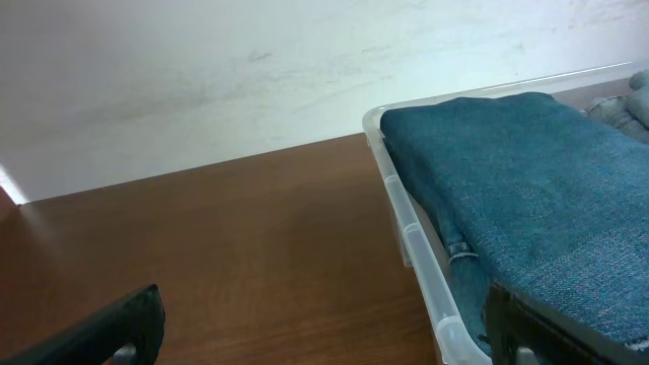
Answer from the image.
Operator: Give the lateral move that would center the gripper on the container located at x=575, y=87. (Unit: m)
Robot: right by 0.242
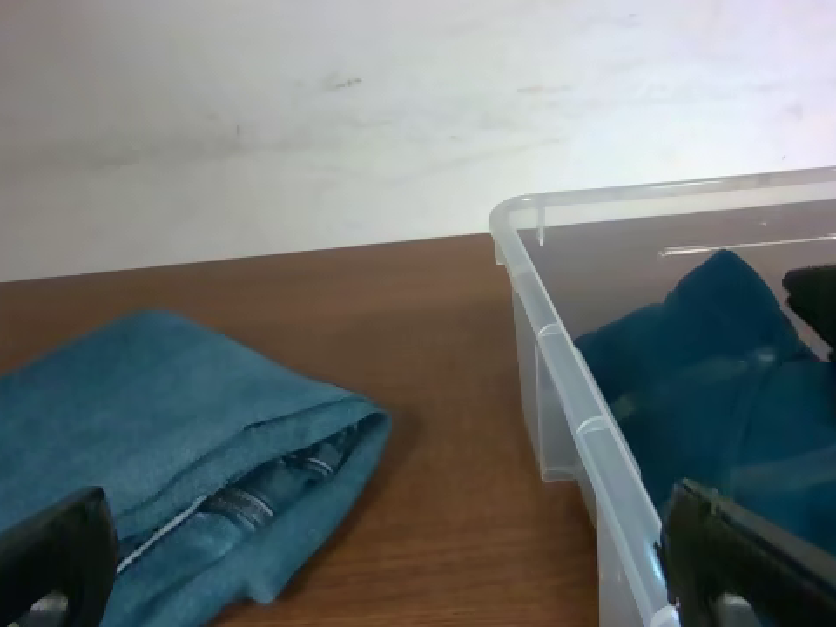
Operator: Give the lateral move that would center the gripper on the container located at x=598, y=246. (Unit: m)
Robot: right by 0.117
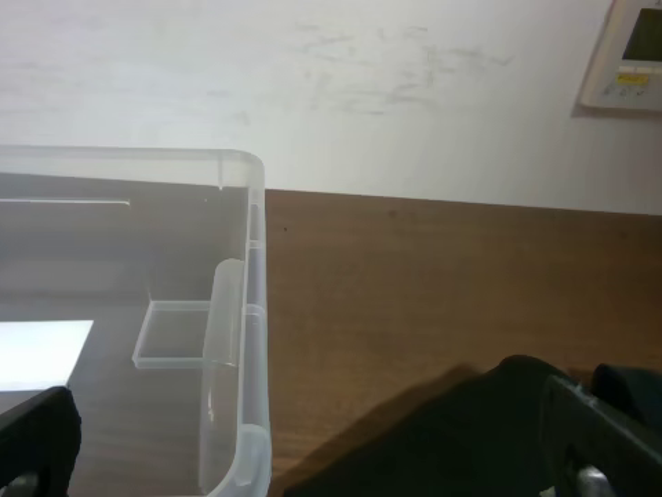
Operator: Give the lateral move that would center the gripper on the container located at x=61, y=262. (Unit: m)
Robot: left by 0.190
